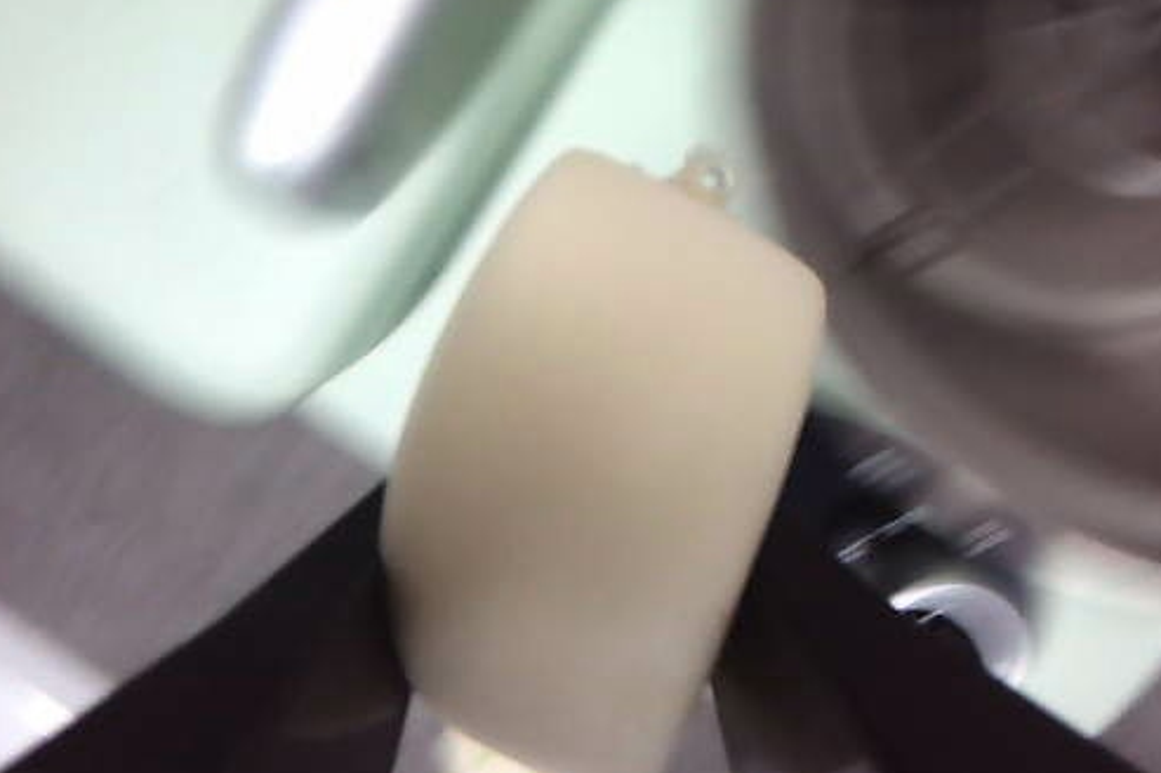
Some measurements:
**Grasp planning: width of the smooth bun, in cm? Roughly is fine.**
3 cm

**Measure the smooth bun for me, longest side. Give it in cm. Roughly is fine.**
5 cm

